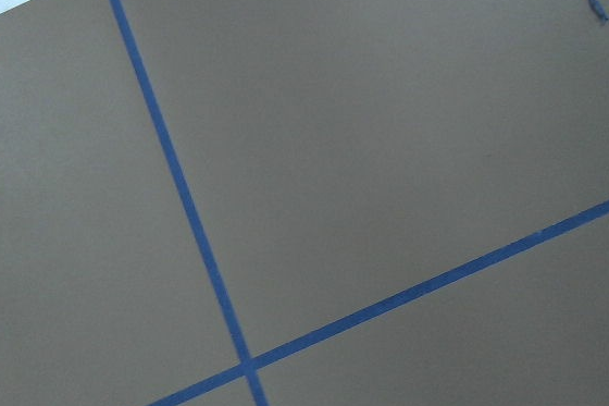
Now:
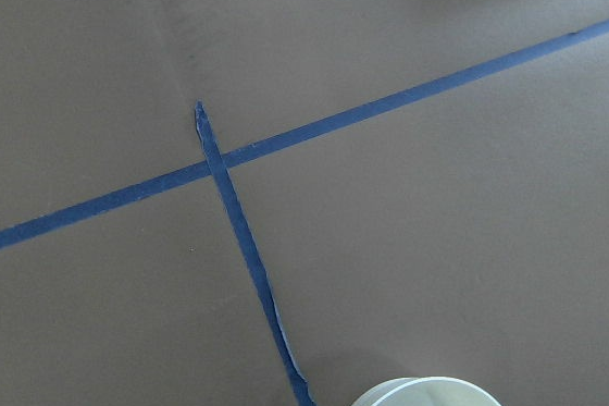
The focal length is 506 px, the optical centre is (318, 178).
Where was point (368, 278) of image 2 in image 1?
out of view
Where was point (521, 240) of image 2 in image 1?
out of view
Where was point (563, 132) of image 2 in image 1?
out of view
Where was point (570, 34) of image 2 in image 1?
out of view
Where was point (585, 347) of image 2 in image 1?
out of view
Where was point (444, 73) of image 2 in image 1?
out of view
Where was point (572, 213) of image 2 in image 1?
out of view
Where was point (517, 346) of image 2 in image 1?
out of view
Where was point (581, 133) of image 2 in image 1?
out of view
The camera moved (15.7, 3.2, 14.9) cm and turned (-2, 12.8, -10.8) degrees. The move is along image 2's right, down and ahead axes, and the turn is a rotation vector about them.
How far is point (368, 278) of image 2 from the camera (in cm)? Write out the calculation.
Match in image 1: out of view, so can't triangulate
Estimated depth ≈ 33.2 cm
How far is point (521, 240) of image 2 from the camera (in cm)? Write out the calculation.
Match in image 1: out of view, so can't triangulate
Estimated depth ≈ 36.5 cm
